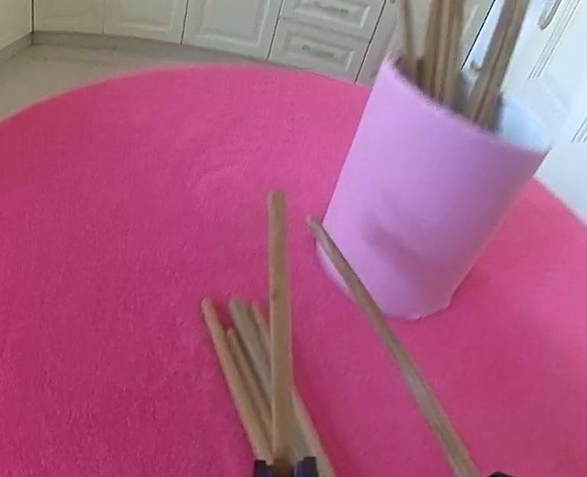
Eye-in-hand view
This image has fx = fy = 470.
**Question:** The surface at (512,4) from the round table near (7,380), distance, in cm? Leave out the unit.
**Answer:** 30.3

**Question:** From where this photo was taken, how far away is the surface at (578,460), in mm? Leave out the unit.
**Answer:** 197

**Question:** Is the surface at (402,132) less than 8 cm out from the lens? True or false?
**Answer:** False

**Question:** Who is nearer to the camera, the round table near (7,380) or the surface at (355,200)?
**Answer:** round table near (7,380)

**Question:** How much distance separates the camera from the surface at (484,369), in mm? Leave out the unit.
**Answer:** 225

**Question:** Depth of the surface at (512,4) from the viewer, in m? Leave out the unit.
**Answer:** 0.217

